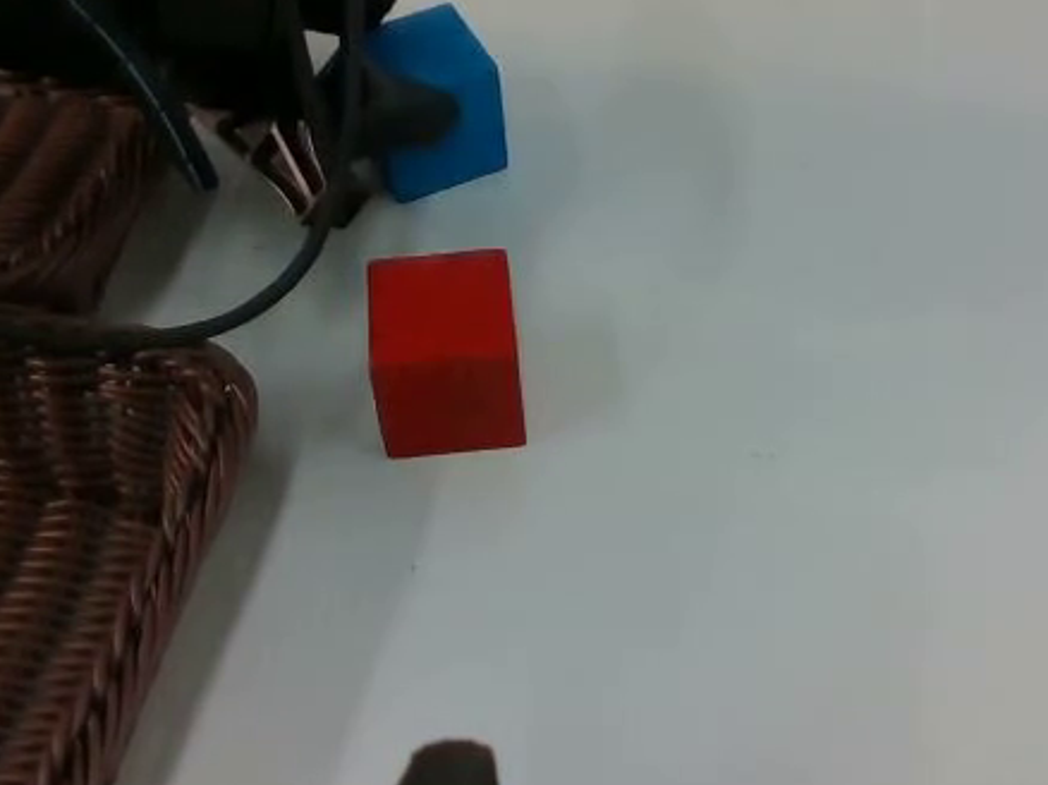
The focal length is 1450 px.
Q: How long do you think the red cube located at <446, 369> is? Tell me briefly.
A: About 6.5 cm.
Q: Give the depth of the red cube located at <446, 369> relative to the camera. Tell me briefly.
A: Close to 46.5 cm.
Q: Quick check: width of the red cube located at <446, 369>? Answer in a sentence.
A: I'd estimate 4.6 cm.
